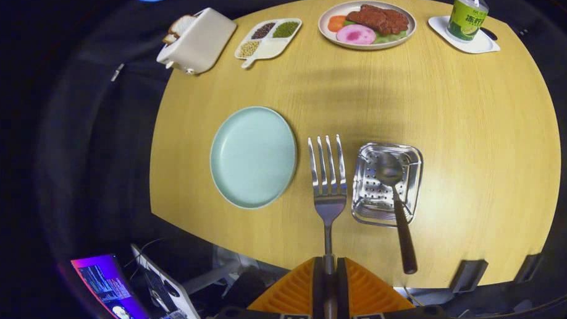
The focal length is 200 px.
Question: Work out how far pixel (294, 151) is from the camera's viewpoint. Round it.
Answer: Pixel (294, 151) sits about 33 cm away.

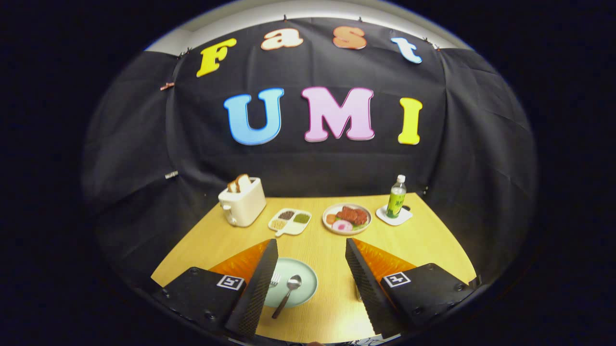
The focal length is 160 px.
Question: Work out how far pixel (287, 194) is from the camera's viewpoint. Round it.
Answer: Pixel (287, 194) sits about 88 cm away.

